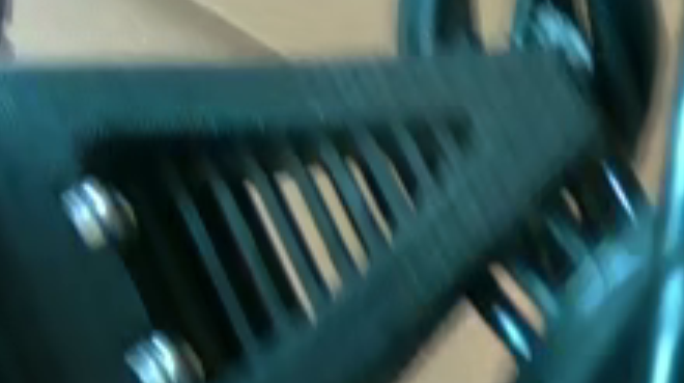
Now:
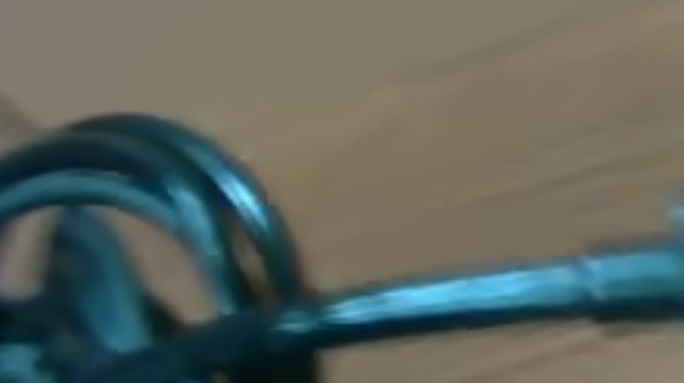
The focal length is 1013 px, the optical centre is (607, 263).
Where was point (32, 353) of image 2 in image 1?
moved
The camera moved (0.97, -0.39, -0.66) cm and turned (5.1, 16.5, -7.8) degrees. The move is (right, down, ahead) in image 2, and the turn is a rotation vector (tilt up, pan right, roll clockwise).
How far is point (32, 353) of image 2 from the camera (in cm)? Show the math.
Match in image 1: it moved, so can't triangulate
Estimated depth ≈ 14.6 cm
